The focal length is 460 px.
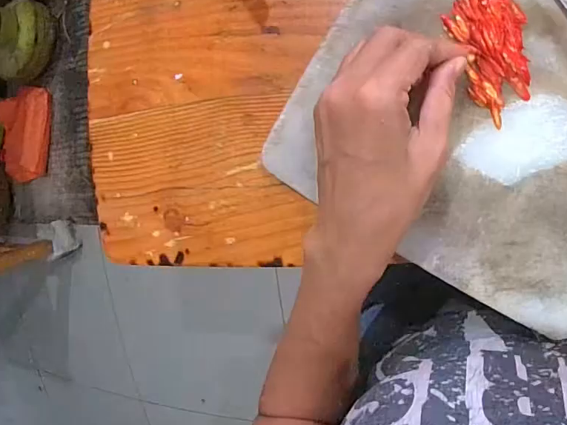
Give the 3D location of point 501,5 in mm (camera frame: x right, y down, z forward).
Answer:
(126, -126, 231)

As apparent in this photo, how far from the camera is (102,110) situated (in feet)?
1.165

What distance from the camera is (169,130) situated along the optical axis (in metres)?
0.336

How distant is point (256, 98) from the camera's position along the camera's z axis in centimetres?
30.8

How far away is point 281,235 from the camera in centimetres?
31.9

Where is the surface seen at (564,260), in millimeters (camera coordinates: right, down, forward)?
(174, 34, 248)

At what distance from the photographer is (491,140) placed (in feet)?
0.832

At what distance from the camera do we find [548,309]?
256 millimetres

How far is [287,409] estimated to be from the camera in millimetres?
308

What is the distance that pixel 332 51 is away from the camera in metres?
0.274

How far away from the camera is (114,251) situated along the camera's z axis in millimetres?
372

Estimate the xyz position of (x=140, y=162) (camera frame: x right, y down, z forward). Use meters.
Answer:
(-0.116, -0.036, 0.350)
